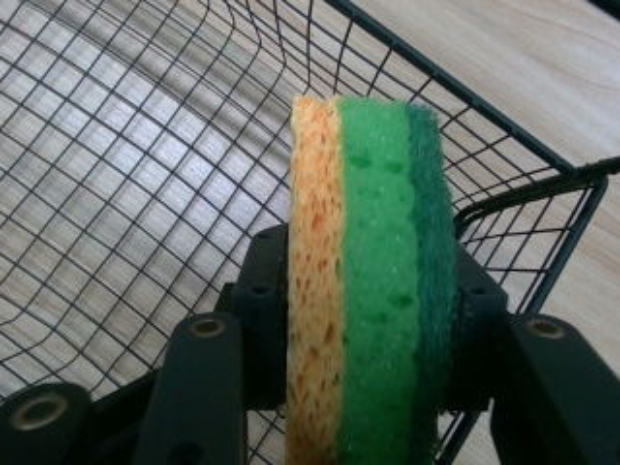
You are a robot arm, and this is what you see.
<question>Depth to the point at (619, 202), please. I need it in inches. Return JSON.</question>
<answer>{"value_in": 7.4}</answer>
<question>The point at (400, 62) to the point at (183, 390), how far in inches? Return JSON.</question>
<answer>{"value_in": 6.7}</answer>
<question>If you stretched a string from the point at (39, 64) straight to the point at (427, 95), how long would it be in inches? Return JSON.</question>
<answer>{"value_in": 6.5}</answer>
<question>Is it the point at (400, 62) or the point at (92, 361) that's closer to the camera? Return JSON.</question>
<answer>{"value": "point at (92, 361)"}</answer>
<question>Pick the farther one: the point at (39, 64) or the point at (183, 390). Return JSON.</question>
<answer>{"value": "point at (39, 64)"}</answer>
